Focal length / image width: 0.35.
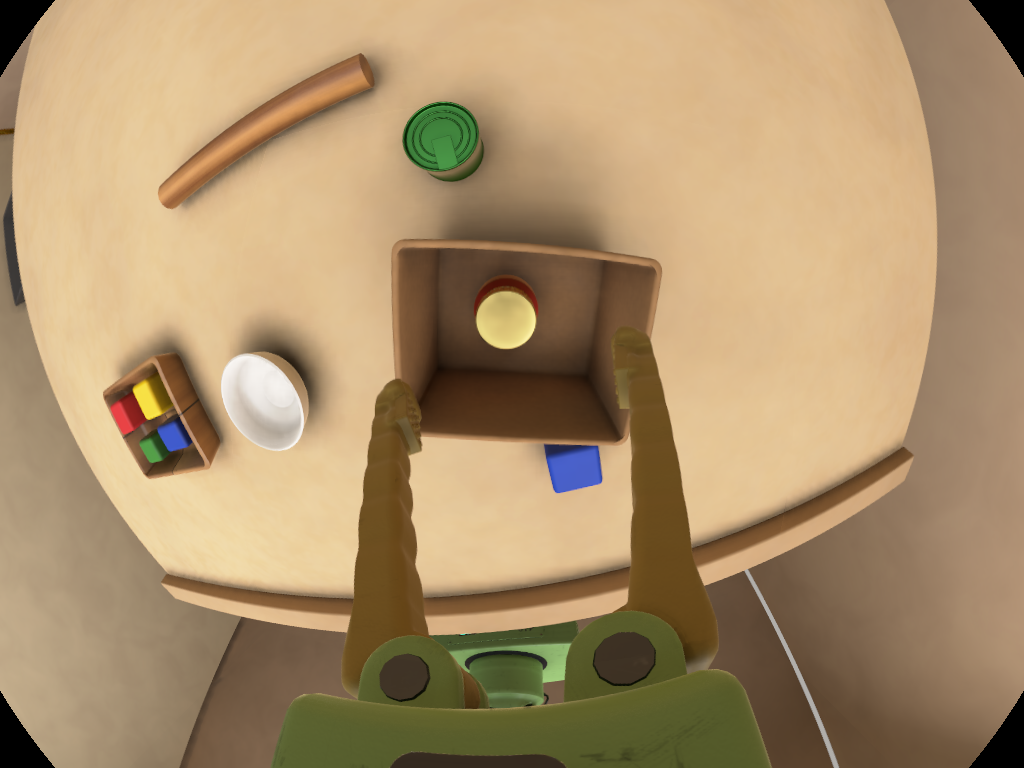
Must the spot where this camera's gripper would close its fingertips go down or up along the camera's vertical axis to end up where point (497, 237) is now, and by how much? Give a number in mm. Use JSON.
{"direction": "up", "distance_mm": 120}

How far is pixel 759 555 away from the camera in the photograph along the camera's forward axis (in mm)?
431

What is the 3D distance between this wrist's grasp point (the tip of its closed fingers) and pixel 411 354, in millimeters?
96

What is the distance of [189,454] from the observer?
0.361 m

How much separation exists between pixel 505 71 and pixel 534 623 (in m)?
0.680

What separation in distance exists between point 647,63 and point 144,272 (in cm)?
61.3

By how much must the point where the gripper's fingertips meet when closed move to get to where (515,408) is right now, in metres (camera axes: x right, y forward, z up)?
(0.003, 0.101, -0.023)

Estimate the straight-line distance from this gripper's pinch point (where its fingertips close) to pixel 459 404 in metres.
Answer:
0.110

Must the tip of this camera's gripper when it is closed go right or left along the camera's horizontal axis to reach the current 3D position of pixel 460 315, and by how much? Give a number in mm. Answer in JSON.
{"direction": "left", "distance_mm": 45}

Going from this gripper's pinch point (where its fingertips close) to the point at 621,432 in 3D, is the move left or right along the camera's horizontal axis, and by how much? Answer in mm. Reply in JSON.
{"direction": "right", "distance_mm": 77}

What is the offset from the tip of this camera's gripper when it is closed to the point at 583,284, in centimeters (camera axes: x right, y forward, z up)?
(6.2, 12.7, 8.2)

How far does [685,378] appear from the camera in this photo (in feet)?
1.132

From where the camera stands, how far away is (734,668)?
1.391m

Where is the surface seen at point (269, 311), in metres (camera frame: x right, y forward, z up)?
(-0.249, 0.307, 0.074)

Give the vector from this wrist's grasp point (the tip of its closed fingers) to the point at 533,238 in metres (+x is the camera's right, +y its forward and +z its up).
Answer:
(0.018, 0.115, 0.119)

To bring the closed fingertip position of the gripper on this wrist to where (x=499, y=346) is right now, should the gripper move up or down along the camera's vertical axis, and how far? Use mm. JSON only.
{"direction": "up", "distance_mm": 23}

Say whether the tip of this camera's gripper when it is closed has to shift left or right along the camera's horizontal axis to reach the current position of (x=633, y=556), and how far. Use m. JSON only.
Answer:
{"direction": "right", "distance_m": 0.023}

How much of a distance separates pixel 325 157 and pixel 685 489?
1.773 ft

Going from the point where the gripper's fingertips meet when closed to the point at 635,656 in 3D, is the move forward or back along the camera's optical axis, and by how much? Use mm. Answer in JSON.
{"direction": "back", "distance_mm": 134}

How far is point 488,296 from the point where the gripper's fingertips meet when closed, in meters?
0.093
